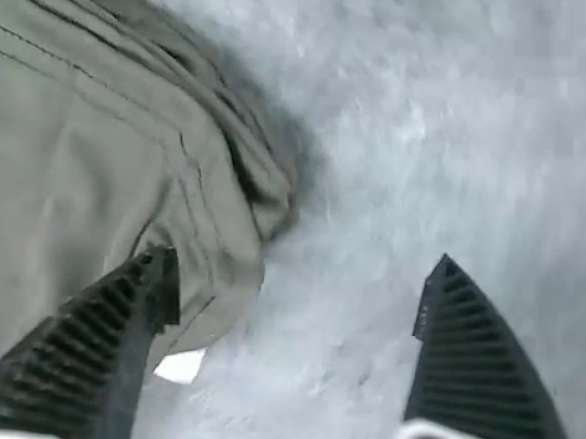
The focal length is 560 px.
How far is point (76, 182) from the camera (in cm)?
19.1
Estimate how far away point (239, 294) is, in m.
0.197
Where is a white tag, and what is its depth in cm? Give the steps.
Pixel: (182, 368)
Edge pixels: (165, 356), (198, 369)
Apparent size = √((198 − 165)² + (369 − 356)²) = 35 px
Physical size ≈ 1.3 cm
Distance = focal length × physical size / apparent size = 560 × 1.3 / 35 = 20.8 cm
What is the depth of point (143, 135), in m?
0.184
